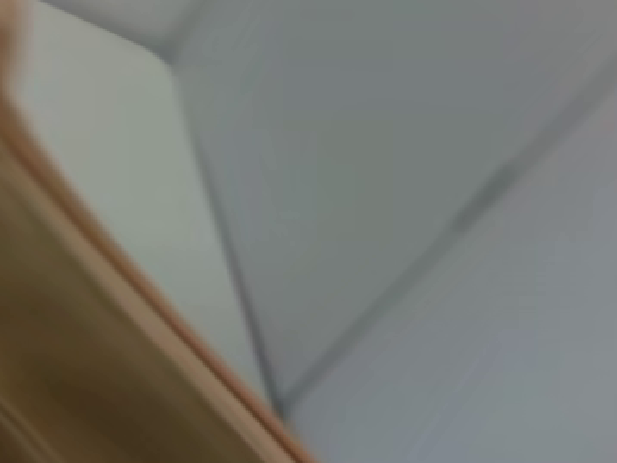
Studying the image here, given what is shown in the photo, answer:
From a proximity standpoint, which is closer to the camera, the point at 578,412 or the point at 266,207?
the point at 578,412

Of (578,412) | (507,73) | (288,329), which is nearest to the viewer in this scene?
(578,412)

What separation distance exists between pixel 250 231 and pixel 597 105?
10.38 inches

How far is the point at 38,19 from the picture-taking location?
31.40 inches

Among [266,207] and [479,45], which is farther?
[266,207]

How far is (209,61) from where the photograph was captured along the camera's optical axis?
809 millimetres

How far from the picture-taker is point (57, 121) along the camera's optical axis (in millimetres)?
709

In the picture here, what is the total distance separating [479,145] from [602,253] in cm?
9.4

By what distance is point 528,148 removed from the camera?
1.729 feet

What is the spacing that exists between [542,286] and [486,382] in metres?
0.056

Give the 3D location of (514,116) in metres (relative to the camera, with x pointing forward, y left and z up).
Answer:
(0.540, -0.106, 0.060)

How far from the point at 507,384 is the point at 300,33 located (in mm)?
309

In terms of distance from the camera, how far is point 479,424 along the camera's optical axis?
20.43 inches

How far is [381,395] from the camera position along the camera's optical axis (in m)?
0.578

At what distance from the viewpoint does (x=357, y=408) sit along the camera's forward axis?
58.3cm

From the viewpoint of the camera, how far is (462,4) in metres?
0.595

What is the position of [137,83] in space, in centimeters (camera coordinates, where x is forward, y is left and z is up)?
(81.8, 13.5, 11.7)

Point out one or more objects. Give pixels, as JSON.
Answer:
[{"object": "zipper", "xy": [7, 412]}]
